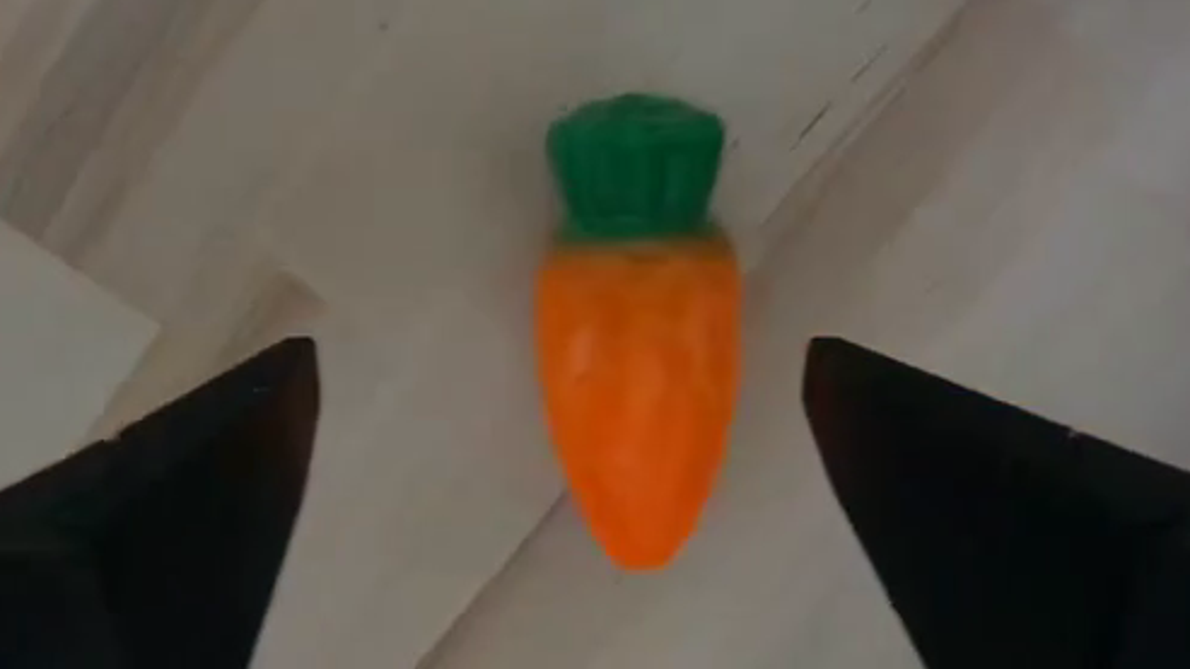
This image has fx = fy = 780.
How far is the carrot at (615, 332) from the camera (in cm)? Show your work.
True size ~ 3.7 cm
Opposite edges: (537, 332), (739, 332)
Apparent size = 739 - 537 = 202 px
Distance from the camera = focal length * true size / apparent size = 780 * 3.7 / 202 = 14.3 cm
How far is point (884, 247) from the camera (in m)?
0.172
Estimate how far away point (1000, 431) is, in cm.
7.5
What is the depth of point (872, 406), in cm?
9.0
